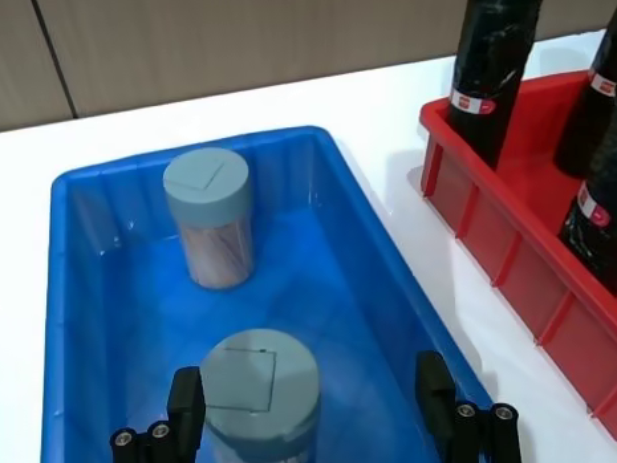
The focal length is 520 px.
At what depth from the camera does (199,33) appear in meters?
0.472

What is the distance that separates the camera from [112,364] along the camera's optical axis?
300mm

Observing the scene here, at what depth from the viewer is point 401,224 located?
1.292 feet

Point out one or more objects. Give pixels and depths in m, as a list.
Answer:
- black rolls (495,40): 0.295 m
- red-and-white labels (469,100): 0.333 m

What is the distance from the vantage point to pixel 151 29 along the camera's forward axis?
456mm

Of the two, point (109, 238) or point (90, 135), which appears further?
point (90, 135)

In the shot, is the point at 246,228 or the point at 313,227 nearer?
the point at 246,228

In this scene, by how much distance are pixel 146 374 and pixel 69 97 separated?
0.307m

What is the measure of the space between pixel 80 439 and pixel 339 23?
1.422 ft

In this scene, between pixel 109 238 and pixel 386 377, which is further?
pixel 109 238

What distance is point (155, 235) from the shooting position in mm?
364

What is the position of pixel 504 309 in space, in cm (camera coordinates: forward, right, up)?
(34.1, 12.5, -5.0)

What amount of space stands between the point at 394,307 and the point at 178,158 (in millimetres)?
150

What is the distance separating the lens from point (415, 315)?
24.9 centimetres

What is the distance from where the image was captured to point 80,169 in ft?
1.039

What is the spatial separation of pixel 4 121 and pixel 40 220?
0.143 meters

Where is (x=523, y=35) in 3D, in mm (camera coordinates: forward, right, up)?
(301, 124, 114)

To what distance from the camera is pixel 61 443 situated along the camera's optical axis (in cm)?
20.2
